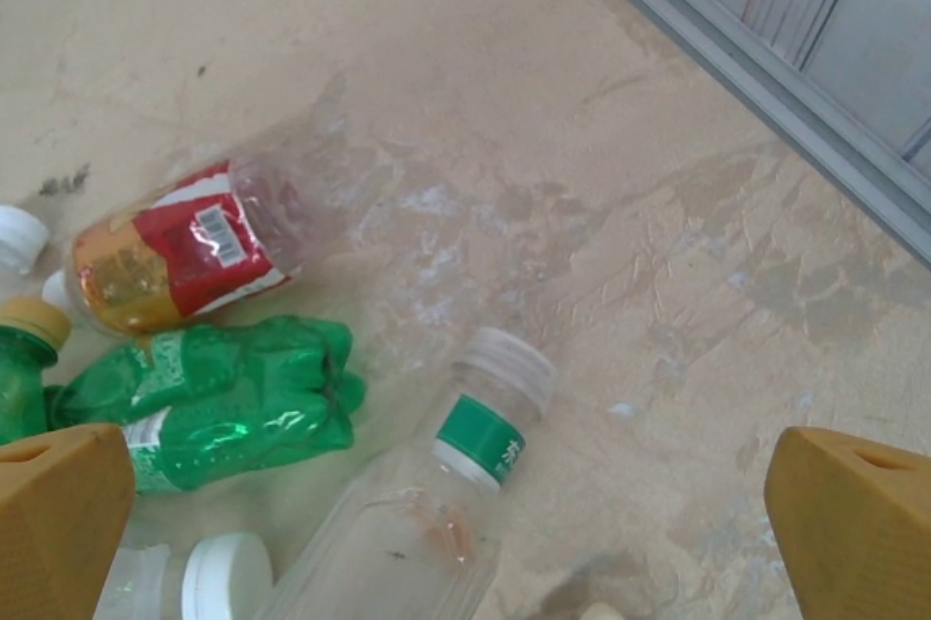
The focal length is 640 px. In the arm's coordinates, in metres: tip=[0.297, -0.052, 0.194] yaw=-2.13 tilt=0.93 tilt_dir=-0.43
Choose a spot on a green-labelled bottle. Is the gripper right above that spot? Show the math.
Green-labelled bottle: at (210, 404)
Going straight down, the gripper lands at: (528, 508)
Offset right in the image ≈ -0.117 m
Offset up in the image ≈ 0.035 m
Image right, in the arm's axes = (cos(yaw), sin(yaw)) = (cos(-2.13), sin(-2.13)) = (-0.531, -0.848)
Image up, in the arm's axes = (-sin(yaw), cos(yaw)) = (0.848, -0.531)
Move = offset right * image right + offset up * image up = -0.117 * (-0.531, -0.848) + 0.035 * (0.848, -0.531) = (0.092, 0.081) m
Goal = tip + move = (0.297, -0.052) + (0.092, 0.081) = (0.389, 0.029) m
Length of the move = sqrt(0.092^2 + 0.081^2) = 0.123 m
Lined up (within 0.02 m)? 0.123 >= 0.02, so no
